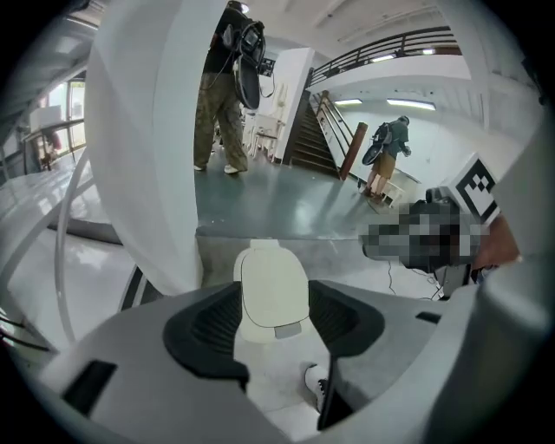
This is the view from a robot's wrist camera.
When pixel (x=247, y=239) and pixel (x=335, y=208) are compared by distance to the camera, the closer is pixel (x=247, y=239).
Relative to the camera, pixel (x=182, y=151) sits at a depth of 0.305 m.
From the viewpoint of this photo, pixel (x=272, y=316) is 0.261 m away.
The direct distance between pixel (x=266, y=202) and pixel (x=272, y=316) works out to 0.734 m.
